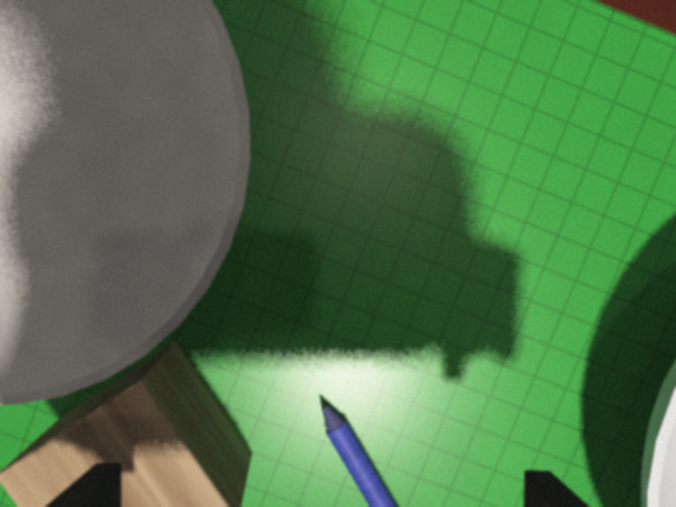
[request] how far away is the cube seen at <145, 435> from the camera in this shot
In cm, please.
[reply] Around 17.2 centimeters.
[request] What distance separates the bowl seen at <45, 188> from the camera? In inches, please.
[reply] Around 8.2 inches.
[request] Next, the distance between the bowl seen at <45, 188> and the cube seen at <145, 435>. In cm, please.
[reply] Around 9.1 centimeters.
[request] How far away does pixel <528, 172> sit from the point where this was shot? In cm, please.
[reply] Around 21.9 centimeters.
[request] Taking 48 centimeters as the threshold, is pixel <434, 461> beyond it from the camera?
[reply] No.
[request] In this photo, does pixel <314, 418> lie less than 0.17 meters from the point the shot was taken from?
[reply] No.
